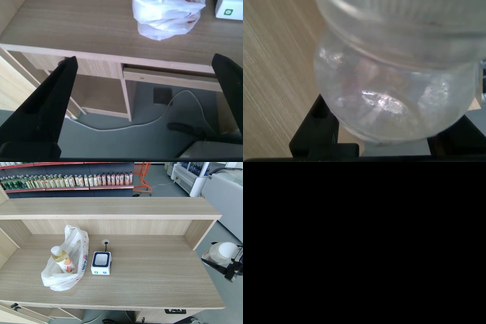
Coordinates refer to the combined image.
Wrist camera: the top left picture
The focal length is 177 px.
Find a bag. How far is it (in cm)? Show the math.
Pixel: (167, 6)
Edge pixels: (132, 4), (205, 4)
Span in the image = 205 − 132 = 73 px
Real span ≈ 15.8 cm
Distance = focal length × real span / span in the image = 177 × 15.8 / 73 = 38.3 cm
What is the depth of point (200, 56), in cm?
39.5
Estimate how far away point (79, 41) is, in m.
0.431
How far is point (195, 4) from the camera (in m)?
0.375
